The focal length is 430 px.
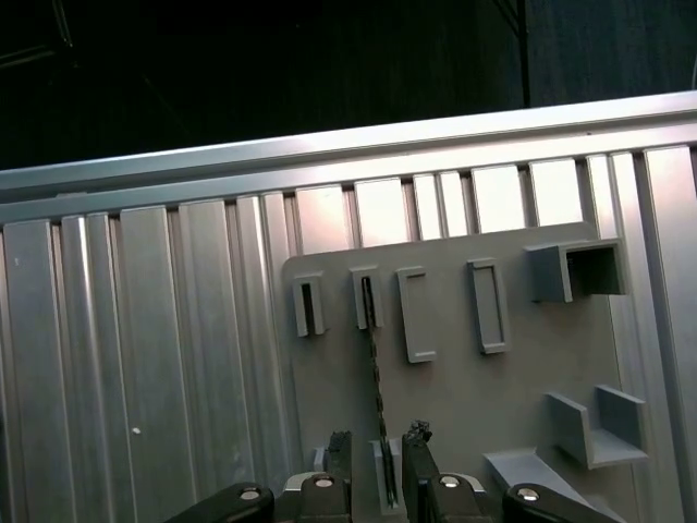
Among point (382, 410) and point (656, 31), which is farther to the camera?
point (656, 31)

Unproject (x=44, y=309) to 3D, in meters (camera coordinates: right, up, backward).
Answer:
(-0.202, -0.028, -0.285)

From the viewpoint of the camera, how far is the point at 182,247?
289 millimetres

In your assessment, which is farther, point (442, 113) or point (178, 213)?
point (442, 113)

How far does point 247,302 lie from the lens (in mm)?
286

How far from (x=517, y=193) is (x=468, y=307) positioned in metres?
0.085

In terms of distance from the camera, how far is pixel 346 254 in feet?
0.922

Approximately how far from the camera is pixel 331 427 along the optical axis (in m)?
0.277

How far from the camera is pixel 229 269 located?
0.941 ft

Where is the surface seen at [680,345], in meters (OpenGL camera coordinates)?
(0.223, -0.053, -0.286)

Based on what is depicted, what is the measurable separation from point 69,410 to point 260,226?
0.176m

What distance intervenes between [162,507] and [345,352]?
0.518 ft

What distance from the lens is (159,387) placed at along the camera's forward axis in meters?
0.283

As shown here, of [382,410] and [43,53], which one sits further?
[43,53]

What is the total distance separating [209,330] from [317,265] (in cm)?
8.4

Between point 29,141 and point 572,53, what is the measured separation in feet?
4.817

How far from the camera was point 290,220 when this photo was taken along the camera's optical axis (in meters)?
0.290

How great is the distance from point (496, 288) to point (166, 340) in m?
0.216

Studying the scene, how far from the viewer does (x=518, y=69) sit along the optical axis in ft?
3.743

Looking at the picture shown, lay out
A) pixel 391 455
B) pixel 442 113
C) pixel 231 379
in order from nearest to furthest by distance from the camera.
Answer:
pixel 391 455, pixel 231 379, pixel 442 113

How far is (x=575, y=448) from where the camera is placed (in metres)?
0.249

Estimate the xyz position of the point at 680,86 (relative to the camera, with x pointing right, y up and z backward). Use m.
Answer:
(0.895, 0.485, -1.147)

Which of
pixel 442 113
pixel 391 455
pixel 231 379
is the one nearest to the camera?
pixel 391 455
